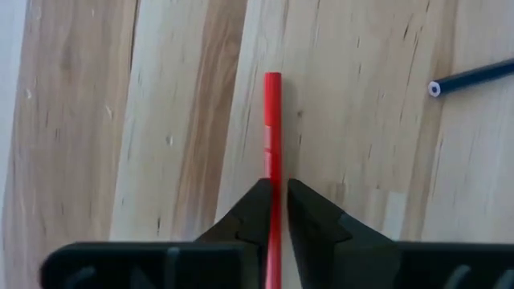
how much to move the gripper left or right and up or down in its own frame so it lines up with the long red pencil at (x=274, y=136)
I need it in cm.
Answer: left 0.4 / up 2.3
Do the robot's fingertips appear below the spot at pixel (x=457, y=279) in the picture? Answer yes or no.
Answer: No.
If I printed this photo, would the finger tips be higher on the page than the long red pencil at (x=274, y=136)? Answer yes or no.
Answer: No.
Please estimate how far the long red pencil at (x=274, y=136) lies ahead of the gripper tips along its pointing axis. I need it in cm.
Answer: 0.6
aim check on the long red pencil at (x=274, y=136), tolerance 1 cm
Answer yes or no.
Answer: No.
